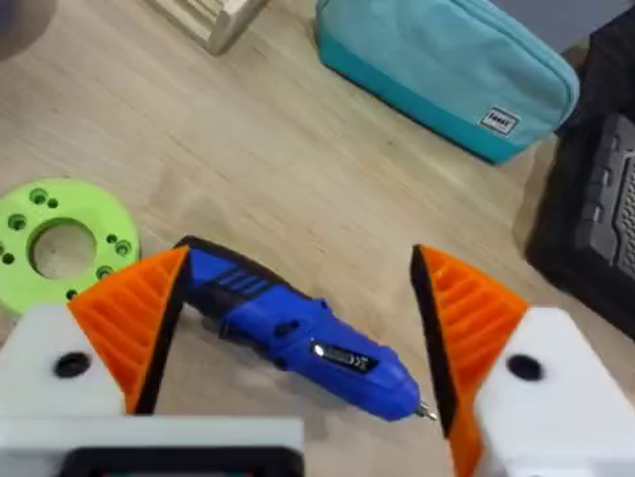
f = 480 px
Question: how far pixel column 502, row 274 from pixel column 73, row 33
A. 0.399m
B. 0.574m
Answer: A

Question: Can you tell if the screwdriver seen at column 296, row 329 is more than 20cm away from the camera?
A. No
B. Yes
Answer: B

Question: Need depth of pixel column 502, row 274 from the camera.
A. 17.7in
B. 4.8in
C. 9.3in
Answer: A

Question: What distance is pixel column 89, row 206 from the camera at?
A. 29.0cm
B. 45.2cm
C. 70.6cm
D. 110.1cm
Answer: A

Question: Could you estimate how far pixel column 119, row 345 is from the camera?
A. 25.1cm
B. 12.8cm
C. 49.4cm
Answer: B

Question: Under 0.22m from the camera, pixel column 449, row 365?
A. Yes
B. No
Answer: A

